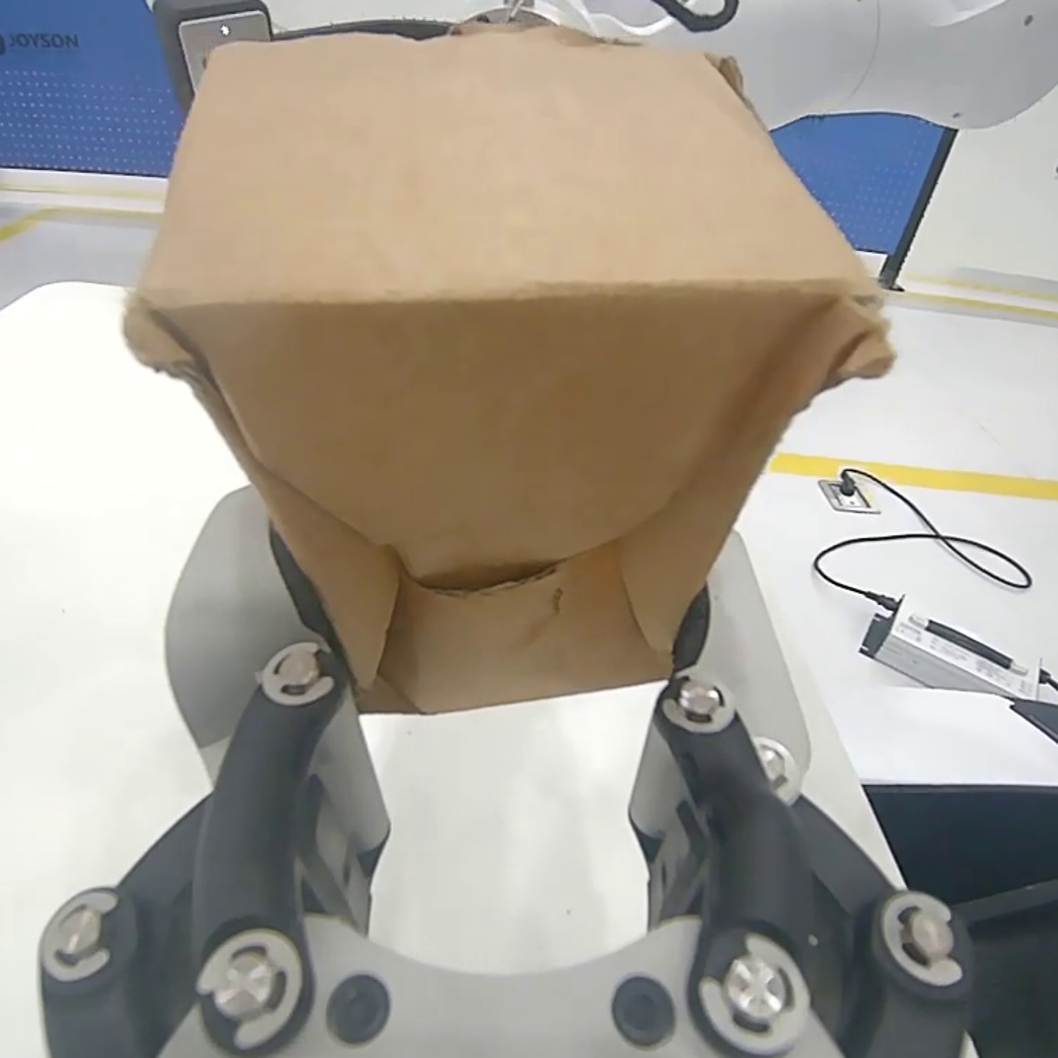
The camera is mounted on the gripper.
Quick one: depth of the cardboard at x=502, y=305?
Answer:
Estimated at 5.8 cm.
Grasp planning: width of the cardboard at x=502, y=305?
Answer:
About 6.9 cm, judging by the image.
